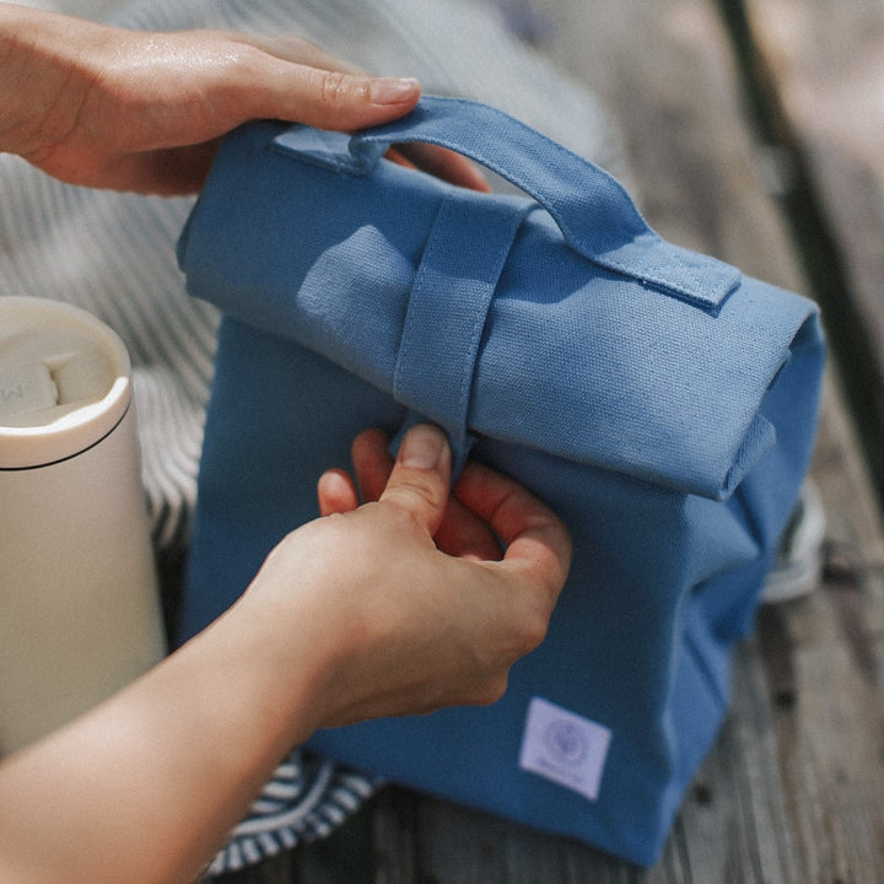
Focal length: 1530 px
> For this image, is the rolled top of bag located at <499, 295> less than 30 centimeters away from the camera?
No.
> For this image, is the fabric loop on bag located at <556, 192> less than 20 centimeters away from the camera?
No.
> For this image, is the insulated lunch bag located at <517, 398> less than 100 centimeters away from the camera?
Yes.
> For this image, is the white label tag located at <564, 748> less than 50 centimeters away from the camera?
No.
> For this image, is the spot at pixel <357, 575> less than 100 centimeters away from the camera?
Yes.
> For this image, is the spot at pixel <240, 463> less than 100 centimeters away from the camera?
Yes.
